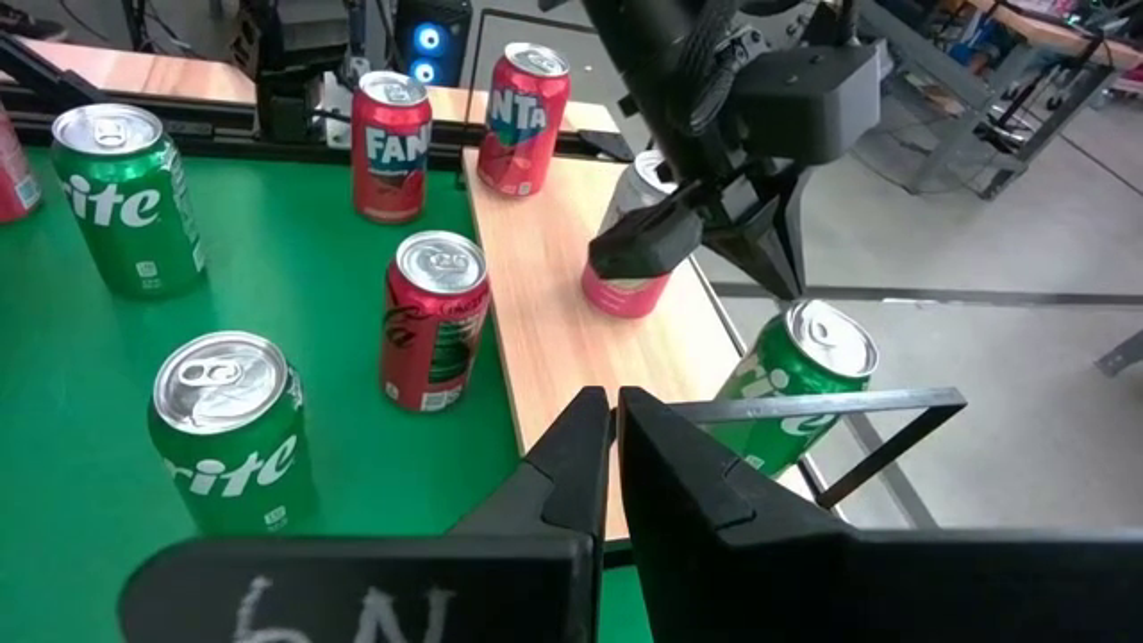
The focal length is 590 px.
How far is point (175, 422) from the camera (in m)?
0.241
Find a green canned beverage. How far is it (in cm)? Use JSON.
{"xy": [227, 427], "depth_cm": 24.6}
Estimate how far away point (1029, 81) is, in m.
2.779
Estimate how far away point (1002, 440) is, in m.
1.822
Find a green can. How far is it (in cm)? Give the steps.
Pixel: (116, 161)
Endpoints: (95, 104), (169, 296)
Span in pixels = √((169 − 95)² + (296 − 104)²) = 206 px
Real span ≈ 13.1 cm
Depth = focal length × real span / span in pixels = 590 × 13.1 / 206 = 37.5 cm
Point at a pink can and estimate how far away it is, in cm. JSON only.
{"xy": [625, 297], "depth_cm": 44.0}
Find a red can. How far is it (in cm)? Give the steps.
Pixel: (529, 91)
Endpoints: (512, 193), (537, 45)
Span in pixels = √((537 − 512)² + (193 − 45)²) = 150 px
Real span ≈ 12.5 cm
Depth = focal length × real span / span in pixels = 590 × 12.5 / 150 = 49.2 cm
